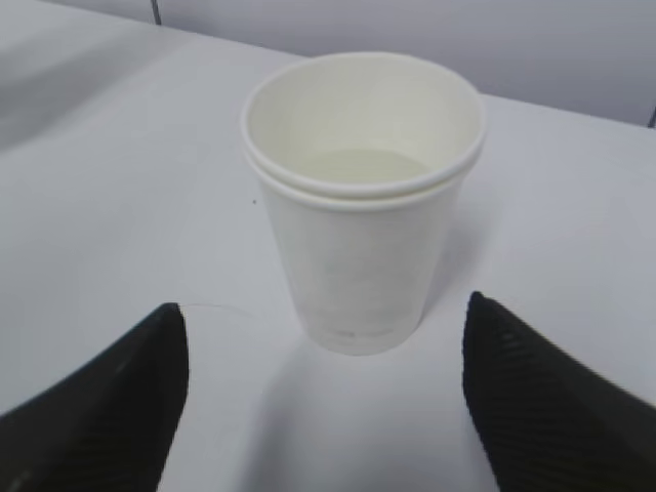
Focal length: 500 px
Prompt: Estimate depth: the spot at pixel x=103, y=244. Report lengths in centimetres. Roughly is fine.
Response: Roughly 24 centimetres

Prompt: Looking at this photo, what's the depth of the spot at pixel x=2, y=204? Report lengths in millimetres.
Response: Roughly 264 millimetres

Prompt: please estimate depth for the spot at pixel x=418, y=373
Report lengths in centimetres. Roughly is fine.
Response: Roughly 18 centimetres

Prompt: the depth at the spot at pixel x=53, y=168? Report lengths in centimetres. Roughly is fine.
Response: Roughly 29 centimetres

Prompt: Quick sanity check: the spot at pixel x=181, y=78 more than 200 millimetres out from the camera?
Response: Yes

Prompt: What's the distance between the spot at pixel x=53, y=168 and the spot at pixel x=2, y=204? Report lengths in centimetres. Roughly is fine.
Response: Roughly 3 centimetres

